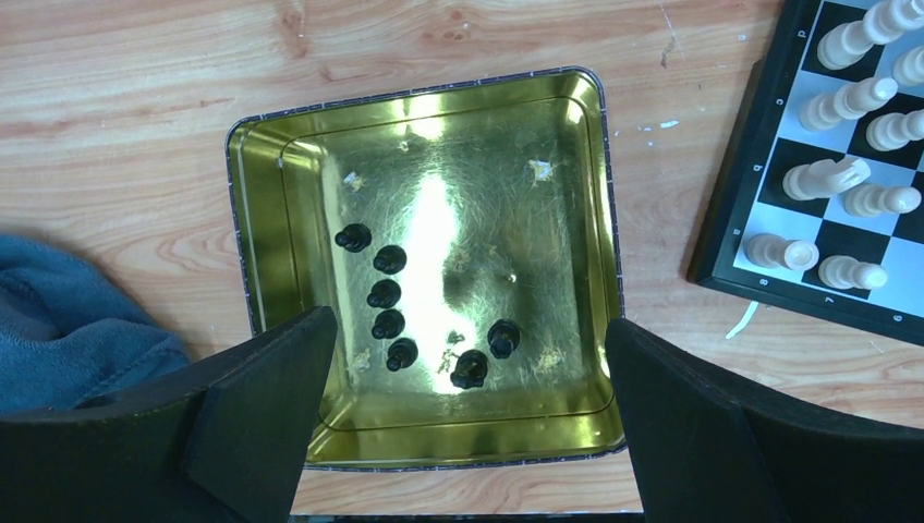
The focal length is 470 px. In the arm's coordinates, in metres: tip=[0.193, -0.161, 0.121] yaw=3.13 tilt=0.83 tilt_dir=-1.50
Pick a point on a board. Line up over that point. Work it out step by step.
Board: pixel (771, 144)
Where the gripper would land: (489, 292)
Error right in the image ~ 0.134 m
Error up in the image ~ 0.076 m
Image right, in the arm's axes = (cos(yaw), sin(yaw)) = (cos(3.13), sin(3.13)) = (-1.000, 0.012)
Image up, in the arm's axes = (-sin(yaw), cos(yaw)) = (-0.012, -1.000)
Move = error right * image right + error up * image up = 0.134 * (-1.000, 0.012) + 0.076 * (-0.012, -1.000) = (-0.135, -0.074) m
New position = tip + move = (0.193, -0.161) + (-0.135, -0.074) = (0.058, -0.235) m
Length of the move = sqrt((-0.135)**2 + (-0.074)**2) = 0.154 m
Lined up already (within 0.02 m)? 0.154 >= 0.02, so no
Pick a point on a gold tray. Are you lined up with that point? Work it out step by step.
Gold tray: pixel (463, 166)
Where the gripper would land: (489, 292)
Error right in the image ~ -0.015 m
Error up in the image ~ 0.068 m
Image right, in the arm's axes = (cos(yaw), sin(yaw)) = (cos(3.13), sin(3.13)) = (-1.000, 0.012)
Image up, in the arm's axes = (-sin(yaw), cos(yaw)) = (-0.012, -1.000)
Move = error right * image right + error up * image up = -0.015 * (-1.000, 0.012) + 0.068 * (-0.012, -1.000) = (0.014, -0.068) m
New position = tip + move = (0.193, -0.161) + (0.014, -0.068) = (0.207, -0.229) m
Length of the move = sqrt(0.014**2 + (-0.068)**2) = 0.069 m
Lined up (within 0.02 m)? 0.069 >= 0.02, so no
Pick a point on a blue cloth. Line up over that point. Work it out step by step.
Blue cloth: pixel (85, 345)
Where the gripper would land: (489, 292)
Error right in the image ~ -0.207 m
Error up in the image ~ -0.029 m
Image right, in the arm's axes = (cos(yaw), sin(yaw)) = (cos(3.13), sin(3.13)) = (-1.000, 0.012)
Image up, in the arm's axes = (-sin(yaw), cos(yaw)) = (-0.012, -1.000)
Move = error right * image right + error up * image up = -0.207 * (-1.000, 0.012) + (-0.029) * (-0.012, -1.000) = (0.207, 0.027) m
New position = tip + move = (0.193, -0.161) + (0.207, 0.027) = (0.400, -0.134) m
Length of the move = sqrt(0.207**2 + 0.027**2) = 0.209 m
Lined up already (within 0.02 m)? 0.209 >= 0.02, so no
